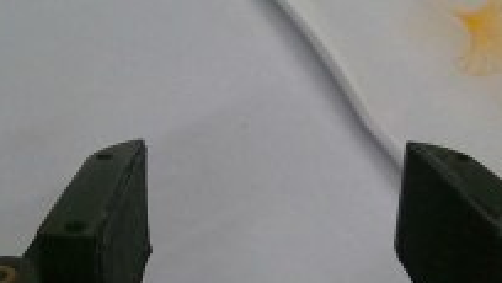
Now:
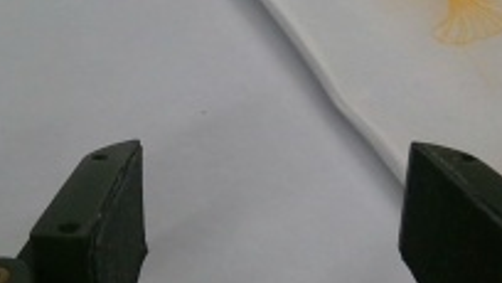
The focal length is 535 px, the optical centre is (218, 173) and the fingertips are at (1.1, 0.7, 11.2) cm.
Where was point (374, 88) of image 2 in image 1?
[401, 112]
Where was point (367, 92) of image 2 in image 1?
[395, 115]
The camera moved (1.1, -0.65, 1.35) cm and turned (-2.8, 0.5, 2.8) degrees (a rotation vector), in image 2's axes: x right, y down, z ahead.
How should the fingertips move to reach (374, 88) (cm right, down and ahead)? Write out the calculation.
In image 1: (401, 112)
Lens distortion: small
Corrected for the turn = (401, 112) rotated by (2.8, -0.5, -2.8) degrees = (393, 77)
Disparity in x = 393 − 374 = 19 px
Pixels from centre = 393 − 218 = 175 px
Depth = (focal length × move right − pixels from centre × move ahead) / disparity = (535 × 1.1 − 175 × 1.35) / 19 = (588.5 − 236.25) / 19 = 352.25 / 19 = 18.5 cm
Right of the camera = (x − centre x) × depth / focal length = (374 − 218) × 18.5 / 535 = 5.4 cm
Down from the camera = (y − centre y) × depth / focal length = (88 − 173) × 18.5 / 535 = -2.9 cm
Offset = (right, down, depth) − fingertips = (5.4, -2.9, 18.5) − (1.1, 0.7, 11.2) = (4.3, -3.6, 7.3) cm
If I closed now, would that point be between the fingertips? no
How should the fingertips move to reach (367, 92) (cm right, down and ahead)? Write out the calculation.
In image 1: (395, 115)
Lens distortion: small
Corrected for the turn = (395, 115) rotated by (2.8, -0.5, -2.8) degrees = (387, 80)
Disparity in x = 387 − 367 = 20 px
Pixels from centre = 387 − 218 = 169 px
Depth = (focal length × move right − pixels from centre × move ahead) / disparity = (535 × 1.1 − 169 × 1.35) / 20 = (588.5 − 228.15) / 20 = 360.35 / 20 = 18.0 cm
Right of the camera = (x − centre x) × depth / focal length = (367 − 218) × 18.0 / 535 = 5.0 cm
Down from the camera = (y − centre y) × depth / focal length = (92 − 173) × 18.0 / 535 = -2.7 cm
Offset = (right, down, depth) − fingertips = (5.0, -2.7, 18.0) − (1.1, 0.7, 11.2) = (3.9, -3.4, 6.8) cm
If I closed now, would that point be between the fingertips? no
